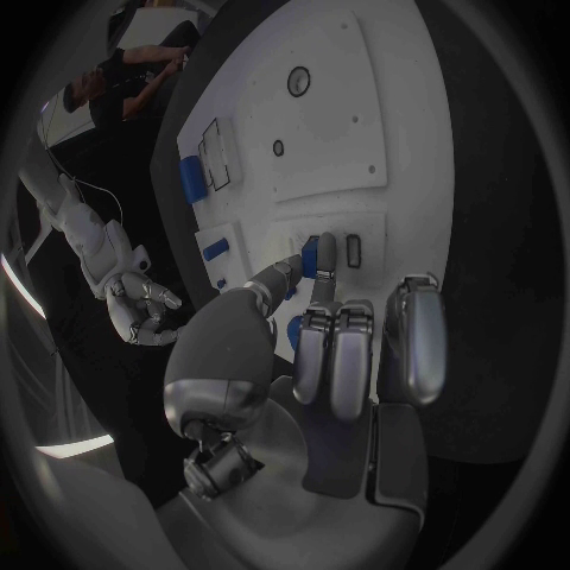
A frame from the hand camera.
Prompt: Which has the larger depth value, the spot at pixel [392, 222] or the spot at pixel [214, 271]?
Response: the spot at pixel [214, 271]

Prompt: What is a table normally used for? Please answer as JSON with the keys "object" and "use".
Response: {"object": "table", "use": "supporting things on a flat surface"}

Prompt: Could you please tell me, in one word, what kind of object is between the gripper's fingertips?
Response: Block

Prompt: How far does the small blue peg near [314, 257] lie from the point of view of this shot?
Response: 5.3 inches

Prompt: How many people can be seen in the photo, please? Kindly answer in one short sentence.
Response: There is one person in view.

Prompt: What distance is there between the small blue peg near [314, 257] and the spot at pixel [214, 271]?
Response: 9.6 inches

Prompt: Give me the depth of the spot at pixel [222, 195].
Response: 8.6 inches

